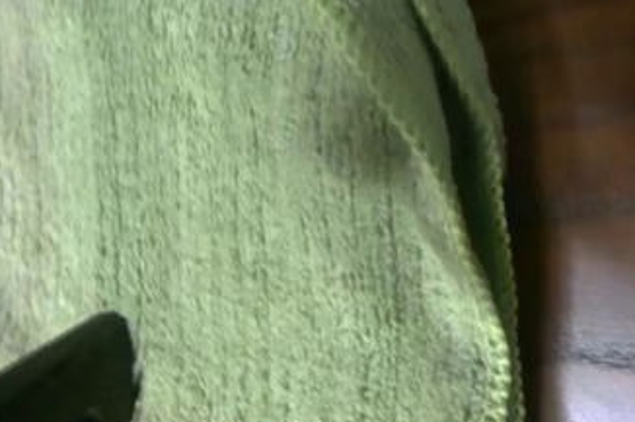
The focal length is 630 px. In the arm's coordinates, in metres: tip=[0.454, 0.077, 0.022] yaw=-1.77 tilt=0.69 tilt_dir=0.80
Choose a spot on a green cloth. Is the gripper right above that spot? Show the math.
Green cloth: at (186, 47)
Spot straight below the gripper: (465, 314)
Gap right in the image ≈ -0.080 m
Gap up in the image ≈ 0.050 m
Image right, in the arm's axes = (cos(yaw), sin(yaw)) = (cos(-1.77), sin(-1.77)) = (-0.198, -0.980)
Image up, in the arm's axes = (-sin(yaw), cos(yaw)) = (0.980, -0.198)
Move = gap right × image right + gap up × image up = -0.080 × (-0.198, -0.980) + 0.050 × (0.980, -0.198) = (0.065, 0.068) m
Target = tip + move = (0.454, 0.077) + (0.065, 0.068) = (0.519, 0.145) m
Length of the move = √(0.065² + 0.068²) = 0.094 m
Lined up (within 0.02 m)? 0.094 ≥ 0.02, so no
